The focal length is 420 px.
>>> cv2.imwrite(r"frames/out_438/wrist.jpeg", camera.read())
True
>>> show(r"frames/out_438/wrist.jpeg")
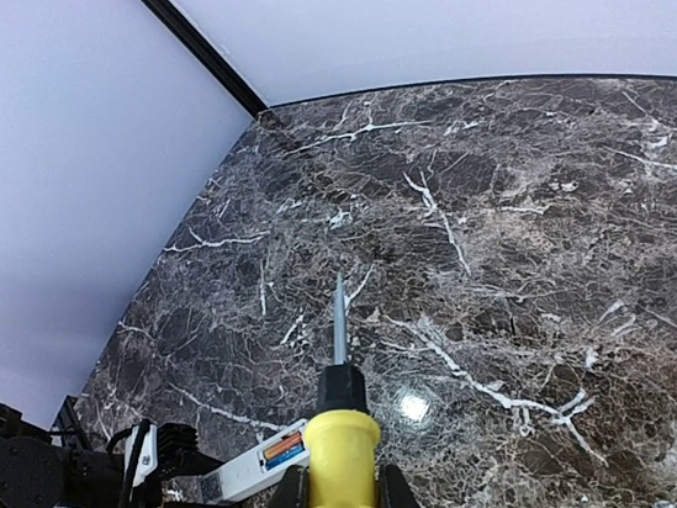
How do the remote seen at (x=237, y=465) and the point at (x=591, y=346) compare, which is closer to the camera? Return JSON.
{"answer": "point at (x=591, y=346)"}
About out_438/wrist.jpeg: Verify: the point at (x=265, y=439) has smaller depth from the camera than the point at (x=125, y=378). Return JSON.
{"answer": true}
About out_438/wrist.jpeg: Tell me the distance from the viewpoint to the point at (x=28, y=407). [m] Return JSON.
{"answer_m": 0.618}
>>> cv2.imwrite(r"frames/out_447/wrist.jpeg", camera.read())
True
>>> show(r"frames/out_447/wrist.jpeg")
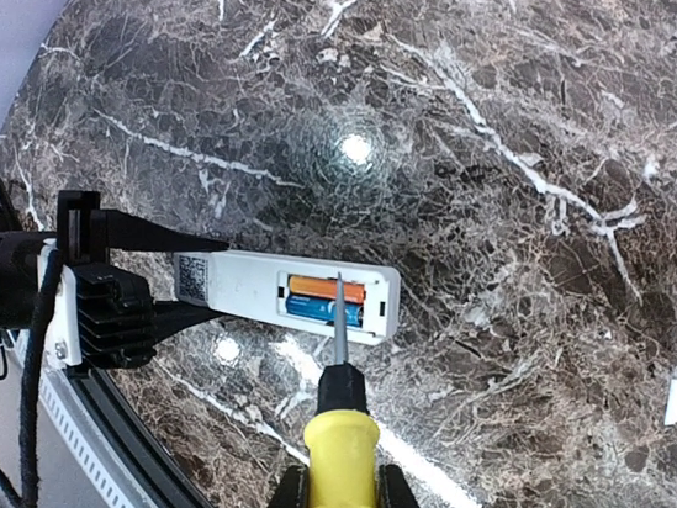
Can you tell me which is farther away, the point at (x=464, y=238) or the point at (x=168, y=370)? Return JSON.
{"answer": "point at (x=168, y=370)"}
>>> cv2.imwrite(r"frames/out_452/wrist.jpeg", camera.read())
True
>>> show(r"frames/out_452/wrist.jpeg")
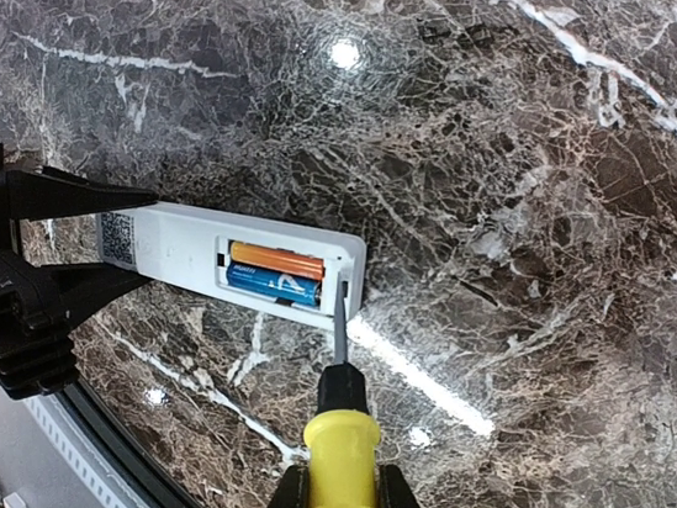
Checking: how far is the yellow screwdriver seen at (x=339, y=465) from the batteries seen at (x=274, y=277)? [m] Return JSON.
{"answer_m": 0.100}
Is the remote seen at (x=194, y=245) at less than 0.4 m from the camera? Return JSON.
{"answer": true}
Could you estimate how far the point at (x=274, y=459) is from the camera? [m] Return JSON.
{"answer_m": 0.210}
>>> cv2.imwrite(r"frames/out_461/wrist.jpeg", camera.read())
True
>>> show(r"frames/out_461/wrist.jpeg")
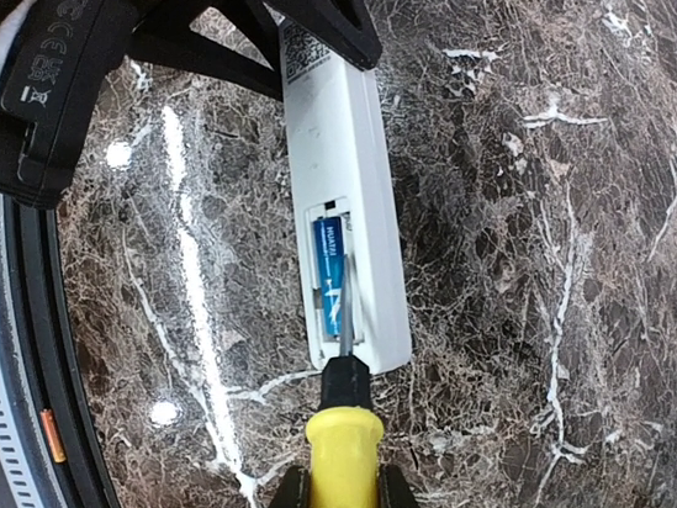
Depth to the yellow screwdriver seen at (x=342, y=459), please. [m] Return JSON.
{"answer_m": 0.081}
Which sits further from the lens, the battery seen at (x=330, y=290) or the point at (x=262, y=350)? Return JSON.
{"answer": "point at (x=262, y=350)"}
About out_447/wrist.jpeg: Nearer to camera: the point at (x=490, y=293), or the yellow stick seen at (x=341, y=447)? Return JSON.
{"answer": "yellow stick seen at (x=341, y=447)"}
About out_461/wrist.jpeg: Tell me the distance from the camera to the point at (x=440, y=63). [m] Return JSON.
{"answer_m": 0.262}
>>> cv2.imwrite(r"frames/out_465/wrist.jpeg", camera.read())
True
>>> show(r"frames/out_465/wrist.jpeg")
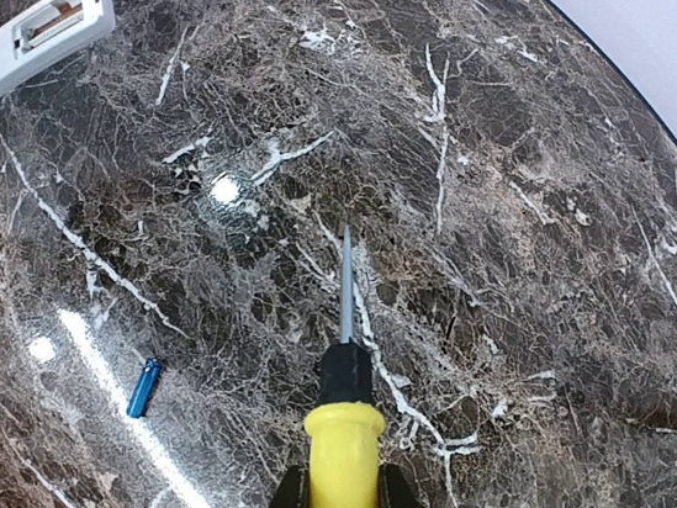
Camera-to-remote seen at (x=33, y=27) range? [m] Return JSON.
{"answer_m": 0.169}
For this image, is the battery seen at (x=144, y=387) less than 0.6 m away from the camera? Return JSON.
{"answer": true}
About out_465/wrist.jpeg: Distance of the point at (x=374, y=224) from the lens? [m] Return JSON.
{"answer_m": 0.291}
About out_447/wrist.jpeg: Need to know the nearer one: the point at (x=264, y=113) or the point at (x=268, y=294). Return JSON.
{"answer": "point at (x=268, y=294)"}
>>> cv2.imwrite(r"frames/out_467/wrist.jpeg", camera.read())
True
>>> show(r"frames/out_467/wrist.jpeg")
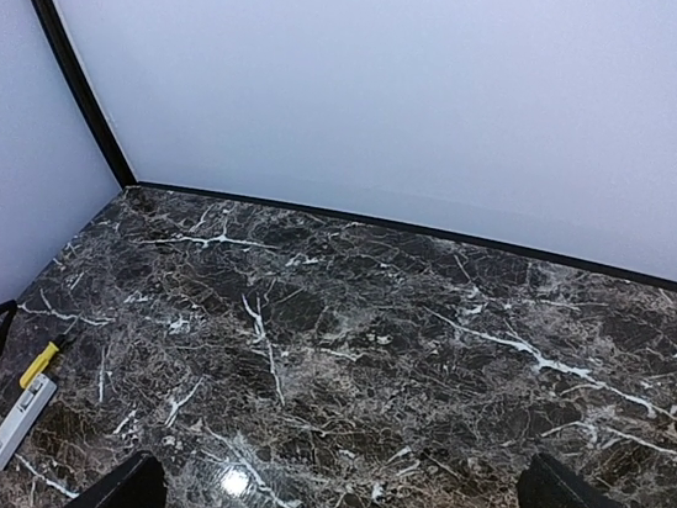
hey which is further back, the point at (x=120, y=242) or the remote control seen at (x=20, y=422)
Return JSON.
{"answer": "point at (x=120, y=242)"}
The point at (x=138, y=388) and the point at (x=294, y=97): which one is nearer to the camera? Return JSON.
{"answer": "point at (x=138, y=388)"}
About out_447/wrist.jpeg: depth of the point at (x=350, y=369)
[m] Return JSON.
{"answer_m": 0.106}
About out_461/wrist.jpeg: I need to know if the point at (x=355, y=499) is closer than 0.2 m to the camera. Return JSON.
{"answer": true}
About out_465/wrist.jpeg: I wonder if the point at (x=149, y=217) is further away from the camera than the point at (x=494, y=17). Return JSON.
{"answer": false}
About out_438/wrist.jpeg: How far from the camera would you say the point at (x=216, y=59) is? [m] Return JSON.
{"answer_m": 0.793}
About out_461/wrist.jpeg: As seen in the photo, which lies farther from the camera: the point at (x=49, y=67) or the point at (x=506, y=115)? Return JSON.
{"answer": "point at (x=506, y=115)"}
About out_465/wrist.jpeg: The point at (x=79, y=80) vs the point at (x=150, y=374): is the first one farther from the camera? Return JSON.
{"answer": true}
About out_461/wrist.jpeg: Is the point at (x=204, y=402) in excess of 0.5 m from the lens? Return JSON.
{"answer": false}
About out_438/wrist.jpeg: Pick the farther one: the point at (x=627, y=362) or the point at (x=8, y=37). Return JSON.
{"answer": "point at (x=8, y=37)"}
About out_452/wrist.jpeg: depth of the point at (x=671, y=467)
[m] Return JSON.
{"answer_m": 0.132}
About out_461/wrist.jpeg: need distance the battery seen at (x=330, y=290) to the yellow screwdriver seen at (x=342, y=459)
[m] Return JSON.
{"answer_m": 0.077}
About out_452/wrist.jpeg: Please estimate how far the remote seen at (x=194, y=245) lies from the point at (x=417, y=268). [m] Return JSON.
{"answer_m": 0.097}
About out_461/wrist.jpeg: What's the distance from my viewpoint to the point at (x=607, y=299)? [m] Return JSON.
{"answer_m": 0.251}
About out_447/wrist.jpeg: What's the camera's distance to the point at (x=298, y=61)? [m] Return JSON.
{"answer_m": 0.289}
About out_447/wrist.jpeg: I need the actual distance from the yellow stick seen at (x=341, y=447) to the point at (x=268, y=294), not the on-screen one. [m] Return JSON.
{"answer_m": 0.143}
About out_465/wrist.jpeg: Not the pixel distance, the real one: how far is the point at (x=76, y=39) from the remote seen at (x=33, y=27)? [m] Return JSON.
{"answer_m": 0.038}
